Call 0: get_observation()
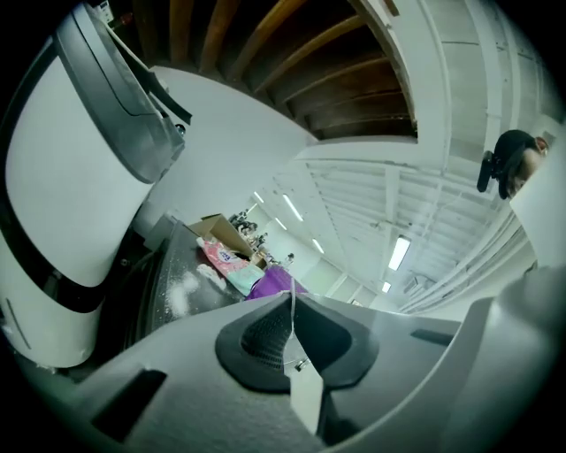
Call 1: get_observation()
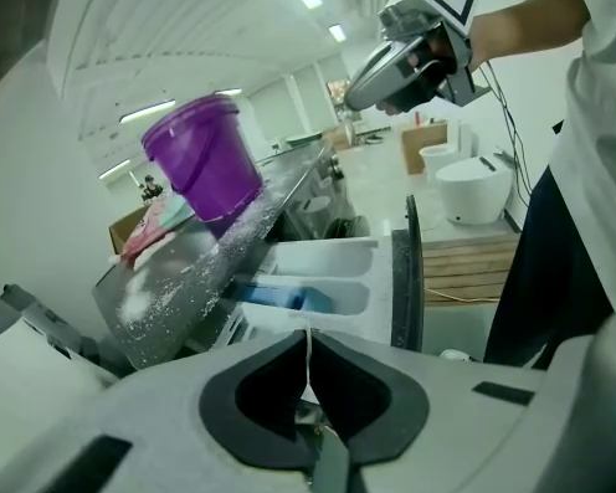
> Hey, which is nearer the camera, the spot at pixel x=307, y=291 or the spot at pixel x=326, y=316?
the spot at pixel x=326, y=316
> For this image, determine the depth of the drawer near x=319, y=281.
0.2 meters
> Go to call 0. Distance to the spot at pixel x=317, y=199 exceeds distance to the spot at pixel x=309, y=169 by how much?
0.5 meters
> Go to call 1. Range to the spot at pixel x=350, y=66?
3.5 meters
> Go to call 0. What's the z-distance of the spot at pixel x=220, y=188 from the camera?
1.3 meters
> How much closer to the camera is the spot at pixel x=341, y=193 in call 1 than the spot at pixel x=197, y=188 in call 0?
0.7 meters
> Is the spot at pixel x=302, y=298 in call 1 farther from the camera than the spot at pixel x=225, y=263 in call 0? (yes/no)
no
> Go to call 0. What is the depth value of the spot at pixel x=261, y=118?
1.2 meters
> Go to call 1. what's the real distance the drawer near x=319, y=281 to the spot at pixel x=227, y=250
0.1 meters
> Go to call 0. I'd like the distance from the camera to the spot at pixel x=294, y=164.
2.4 meters
